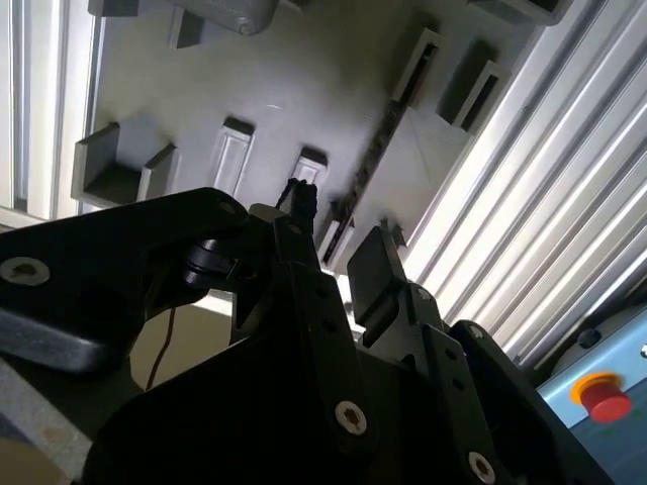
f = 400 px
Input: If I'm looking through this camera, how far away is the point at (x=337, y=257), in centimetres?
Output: I'd say 25.0 cm.
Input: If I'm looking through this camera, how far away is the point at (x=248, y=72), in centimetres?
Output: I'd say 21.6 cm.
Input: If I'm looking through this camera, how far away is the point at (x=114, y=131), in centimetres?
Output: I'd say 22.7 cm.
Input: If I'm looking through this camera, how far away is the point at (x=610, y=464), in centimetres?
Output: I'd say 36.0 cm.
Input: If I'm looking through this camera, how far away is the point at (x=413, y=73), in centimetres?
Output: I'd say 20.0 cm.
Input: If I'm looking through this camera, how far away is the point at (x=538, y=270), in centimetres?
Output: I'd say 29.3 cm.
